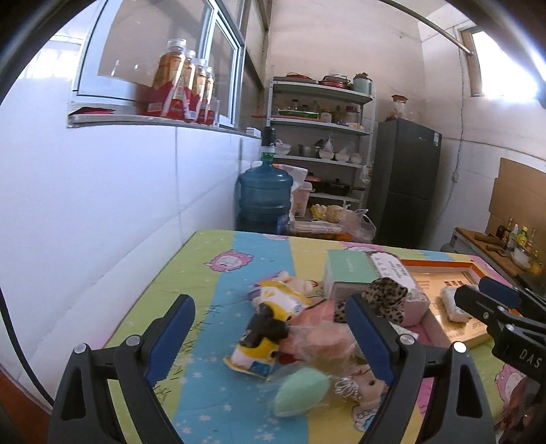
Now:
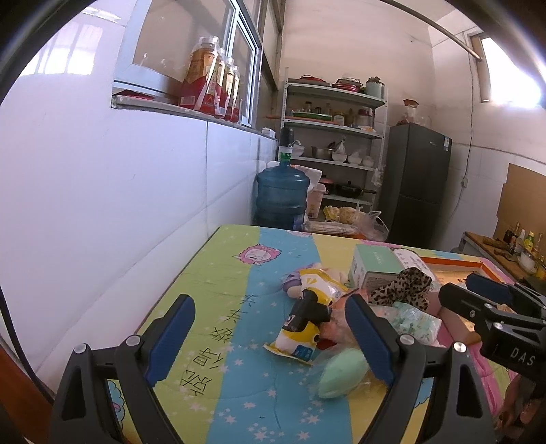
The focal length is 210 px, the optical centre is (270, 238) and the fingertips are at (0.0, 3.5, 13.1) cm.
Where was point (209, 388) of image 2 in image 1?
[168, 399]
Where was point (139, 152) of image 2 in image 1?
[99, 166]
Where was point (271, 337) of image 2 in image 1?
[230, 351]
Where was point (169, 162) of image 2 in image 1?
[133, 172]
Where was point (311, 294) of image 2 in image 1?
[267, 309]
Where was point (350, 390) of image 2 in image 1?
[305, 411]
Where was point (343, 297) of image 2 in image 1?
[306, 309]
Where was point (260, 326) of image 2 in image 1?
[222, 338]
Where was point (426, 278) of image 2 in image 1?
[400, 289]
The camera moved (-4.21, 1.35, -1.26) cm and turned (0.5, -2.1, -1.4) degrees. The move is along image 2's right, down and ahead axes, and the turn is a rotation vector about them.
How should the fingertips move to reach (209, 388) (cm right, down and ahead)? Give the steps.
Same point in image 1: (168, 399)
Lens distortion: too large to triangulate
Estimated depth ≈ 16.2 cm
Right of the camera ≈ -6.1 cm
Down from the camera ≈ 14.8 cm
Offset = (right, down, depth) - fingertips = (-6.1, 14.8, 16.2) - (0.0, 3.5, 13.1) = (-6.1, 11.3, 3.1) cm
Would the fingertips close on that exact spot? no
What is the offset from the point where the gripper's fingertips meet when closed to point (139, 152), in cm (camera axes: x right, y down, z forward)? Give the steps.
Same point in image 1: (99, 166)
Lens distortion: too large to triangulate
Estimated depth ≈ 20.1 cm
Right of the camera ≈ -15.8 cm
Down from the camera ≈ -10.5 cm
Offset = (right, down, depth) - fingertips = (-15.8, -10.5, 20.1) - (0.0, 3.5, 13.1) = (-15.8, -14.0, 7.0) cm
Would the fingertips close on that exact spot? no
